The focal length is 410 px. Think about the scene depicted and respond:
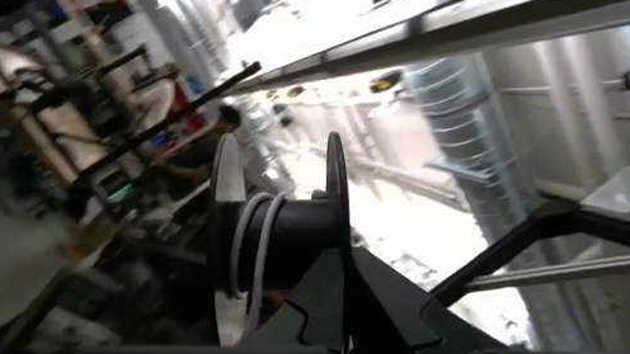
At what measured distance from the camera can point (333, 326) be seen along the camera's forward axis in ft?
0.21

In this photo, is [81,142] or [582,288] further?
[582,288]

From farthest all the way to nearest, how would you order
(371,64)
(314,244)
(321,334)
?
1. (371,64)
2. (314,244)
3. (321,334)

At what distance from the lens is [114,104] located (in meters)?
3.23

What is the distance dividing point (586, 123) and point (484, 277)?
2.09m

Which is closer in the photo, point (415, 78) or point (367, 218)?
point (415, 78)

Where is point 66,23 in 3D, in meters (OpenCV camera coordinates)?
(-2.477, -1.530, 4.044)

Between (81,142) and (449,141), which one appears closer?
(81,142)

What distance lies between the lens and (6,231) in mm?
2571

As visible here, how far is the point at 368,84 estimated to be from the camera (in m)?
4.09

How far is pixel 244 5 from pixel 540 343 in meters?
4.95

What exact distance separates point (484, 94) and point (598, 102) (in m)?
0.73

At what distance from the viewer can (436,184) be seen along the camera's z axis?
163.71 inches

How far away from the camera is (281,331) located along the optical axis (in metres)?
0.06

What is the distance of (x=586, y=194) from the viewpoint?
2.63 metres

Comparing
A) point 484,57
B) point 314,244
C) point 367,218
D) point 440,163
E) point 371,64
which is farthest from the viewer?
point 367,218

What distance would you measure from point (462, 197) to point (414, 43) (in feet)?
5.55

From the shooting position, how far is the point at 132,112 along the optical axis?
11.016ft

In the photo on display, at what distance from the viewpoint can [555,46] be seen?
7.286 feet

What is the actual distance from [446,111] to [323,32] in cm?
203.3

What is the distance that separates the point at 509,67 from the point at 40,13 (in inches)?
166.17

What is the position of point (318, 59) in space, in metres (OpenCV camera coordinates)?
(0.020, -0.919, 3.253)

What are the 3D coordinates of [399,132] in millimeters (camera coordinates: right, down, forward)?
(846, -444, 4207)
